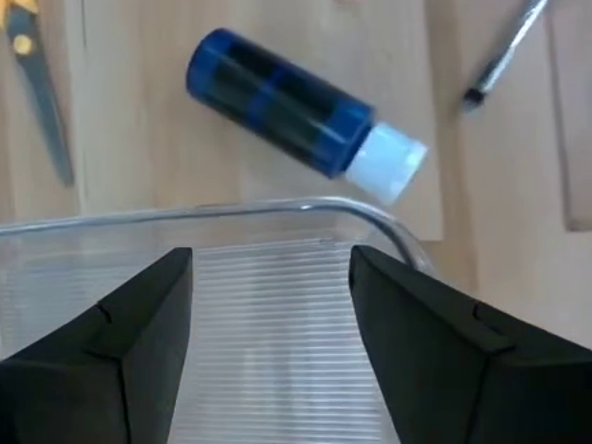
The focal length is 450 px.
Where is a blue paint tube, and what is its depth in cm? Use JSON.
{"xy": [281, 103], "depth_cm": 17.4}
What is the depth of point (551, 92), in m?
0.172
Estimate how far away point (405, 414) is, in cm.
8.7
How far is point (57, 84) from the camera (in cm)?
23.9
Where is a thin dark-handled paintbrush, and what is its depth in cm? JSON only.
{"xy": [523, 29], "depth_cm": 17.3}
